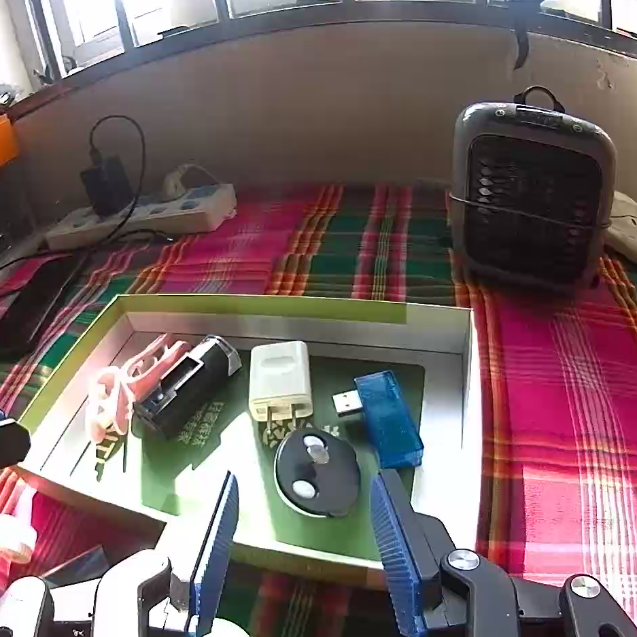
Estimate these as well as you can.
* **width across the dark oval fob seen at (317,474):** 4.0 centimetres
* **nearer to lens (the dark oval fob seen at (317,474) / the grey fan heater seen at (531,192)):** the dark oval fob
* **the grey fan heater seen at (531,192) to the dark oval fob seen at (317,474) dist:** 22.1 centimetres
